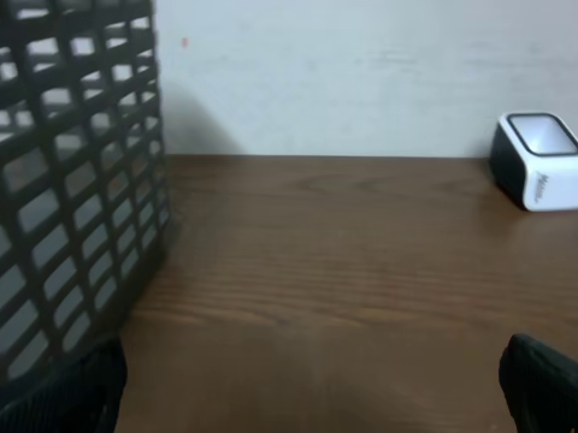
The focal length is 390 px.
Point (349, 137) lies at roughly 60.5 centimetres from the camera.
Between point (278, 185) and point (49, 118), the greater distance from the camera belongs to point (278, 185).
From where the picture was taken, point (201, 191) is about 53.2 centimetres away.
Point (210, 154) sits 64.1 centimetres from the camera.
Seen from the camera, point (341, 325) lies at a depth of 32.1 centimetres.
